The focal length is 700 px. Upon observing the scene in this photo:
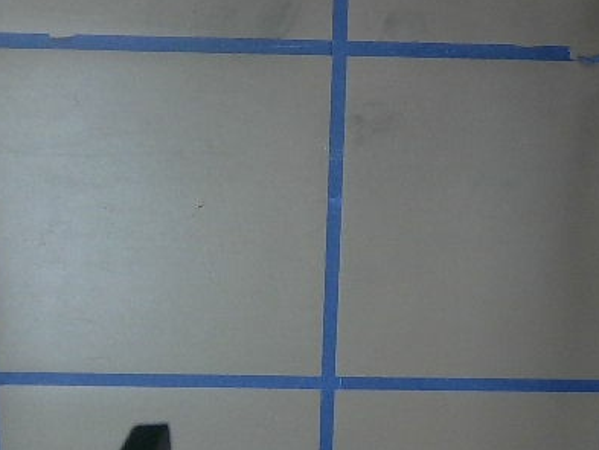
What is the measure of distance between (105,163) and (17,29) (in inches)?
4.05

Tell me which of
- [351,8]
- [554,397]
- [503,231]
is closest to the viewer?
[351,8]

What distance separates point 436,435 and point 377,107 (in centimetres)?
24.7

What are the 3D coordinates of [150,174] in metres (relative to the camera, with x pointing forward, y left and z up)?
(0.482, 0.101, 0.034)

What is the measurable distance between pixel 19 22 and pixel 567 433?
1.578ft

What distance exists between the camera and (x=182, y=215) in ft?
1.603

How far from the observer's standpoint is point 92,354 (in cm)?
51.8

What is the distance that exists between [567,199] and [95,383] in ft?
1.179

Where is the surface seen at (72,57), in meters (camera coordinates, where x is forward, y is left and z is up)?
(0.462, 0.149, 0.110)

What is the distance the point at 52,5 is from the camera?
453 mm

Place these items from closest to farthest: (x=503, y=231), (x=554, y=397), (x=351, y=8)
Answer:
(x=351, y=8)
(x=503, y=231)
(x=554, y=397)

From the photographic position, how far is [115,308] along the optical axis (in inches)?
20.02

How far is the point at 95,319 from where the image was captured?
1.677 ft

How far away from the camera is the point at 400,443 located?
1.742 ft

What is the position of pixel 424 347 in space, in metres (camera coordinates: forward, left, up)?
(0.510, -0.090, -0.087)

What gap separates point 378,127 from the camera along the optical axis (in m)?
0.468

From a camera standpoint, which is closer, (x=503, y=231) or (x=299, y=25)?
(x=299, y=25)

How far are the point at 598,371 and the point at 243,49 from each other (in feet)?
1.121

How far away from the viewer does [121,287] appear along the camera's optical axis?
1.654 ft

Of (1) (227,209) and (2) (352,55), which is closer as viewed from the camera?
(2) (352,55)

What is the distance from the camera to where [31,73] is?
1.528 ft

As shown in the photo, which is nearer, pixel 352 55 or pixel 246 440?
pixel 352 55

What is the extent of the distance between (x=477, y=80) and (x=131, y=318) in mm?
291
